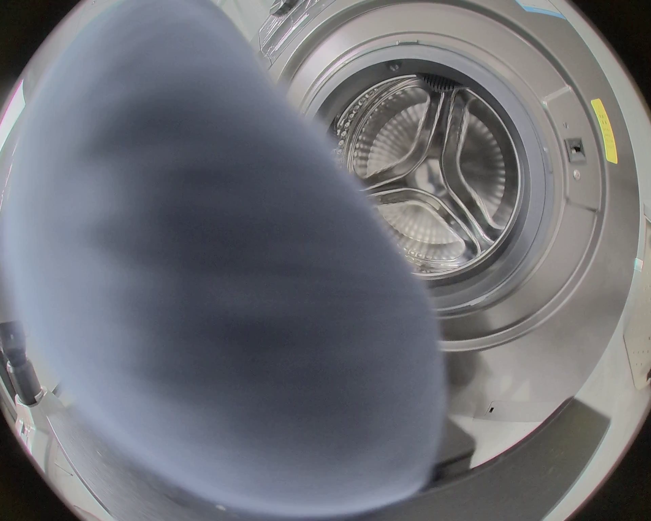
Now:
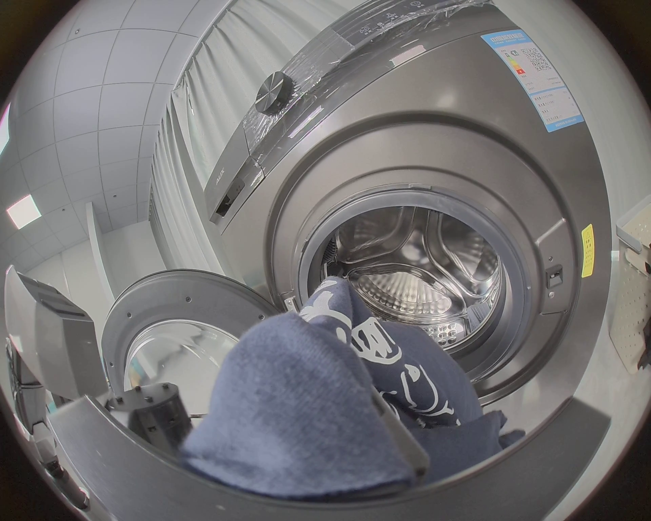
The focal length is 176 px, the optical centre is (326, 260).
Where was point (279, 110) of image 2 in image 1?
[287, 11]
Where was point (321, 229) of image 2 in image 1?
[318, 98]
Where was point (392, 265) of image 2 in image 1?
[404, 191]
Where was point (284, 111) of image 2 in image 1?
[291, 11]
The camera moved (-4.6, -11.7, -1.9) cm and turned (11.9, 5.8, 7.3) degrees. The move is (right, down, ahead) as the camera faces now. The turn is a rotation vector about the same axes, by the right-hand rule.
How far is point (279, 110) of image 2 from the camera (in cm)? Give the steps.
In image 1: (287, 11)
Lens distortion: too large to triangulate
Depth by eye ≈ 17.2 cm
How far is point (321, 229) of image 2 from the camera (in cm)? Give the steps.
In image 1: (318, 98)
Lens distortion: too large to triangulate
Depth by eye ≈ 22.3 cm
